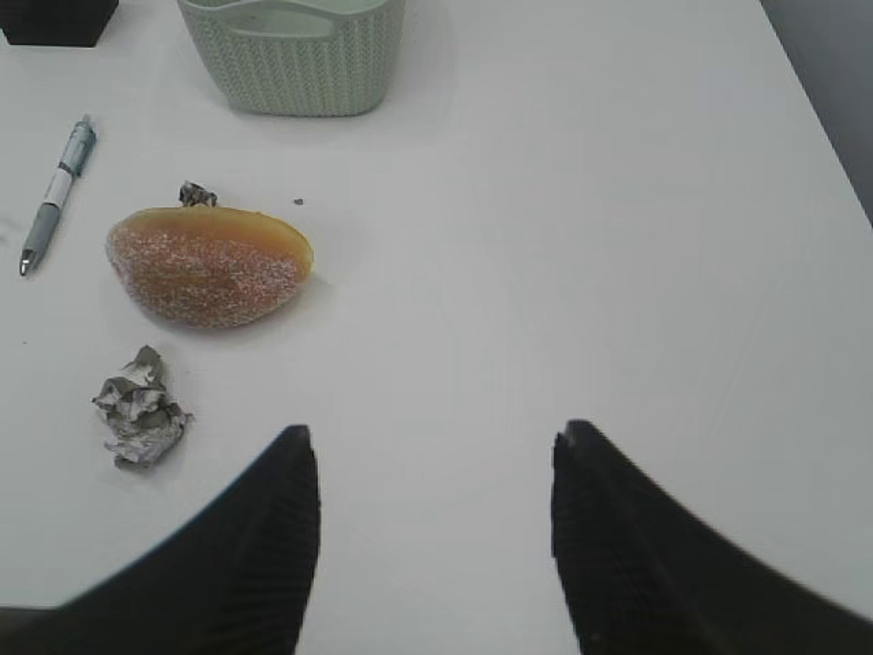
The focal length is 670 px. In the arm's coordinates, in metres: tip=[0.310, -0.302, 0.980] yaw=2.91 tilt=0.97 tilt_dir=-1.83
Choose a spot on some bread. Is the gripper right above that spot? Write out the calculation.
Bread: pixel (208, 264)
Where the gripper would land: (407, 607)
Error right in the picture: about -0.106 m
Error up in the picture: about 0.161 m
Picture right, in the arm's axes = (cos(yaw), sin(yaw)) = (cos(2.91), sin(2.91)) = (-0.973, 0.230)
Picture up, in the arm's axes = (-sin(yaw), cos(yaw)) = (-0.230, -0.973)
Move = error right * picture right + error up * picture up = -0.106 * (-0.973, 0.230) + 0.161 * (-0.230, -0.973) = (0.066, -0.181) m
New position = tip + move = (0.310, -0.302) + (0.066, -0.181) = (0.376, -0.483) m
Distance to move = sqrt(0.066^2 + (-0.181)^2) = 0.193 m
Lined up (within 0.02 m)? 0.193 >= 0.02, so no
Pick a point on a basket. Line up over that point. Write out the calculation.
Basket: pixel (292, 55)
Where the gripper would land: (407, 607)
Error right in the picture: about -0.079 m
Error up in the picture: about 0.339 m
Picture right, in the arm's axes = (cos(yaw), sin(yaw)) = (cos(2.91), sin(2.91)) = (-0.973, 0.230)
Picture up, in the arm's axes = (-sin(yaw), cos(yaw)) = (-0.230, -0.973)
Move = error right * picture right + error up * picture up = -0.079 * (-0.973, 0.230) + 0.339 * (-0.230, -0.973) = (-0.001, -0.348) m
New position = tip + move = (0.310, -0.302) + (-0.001, -0.348) = (0.309, -0.650) m
Distance to move = sqrt((-0.001)^2 + (-0.348)^2) = 0.348 m
Lined up before moving (within 0.02 m)? 0.348 >= 0.02, so no
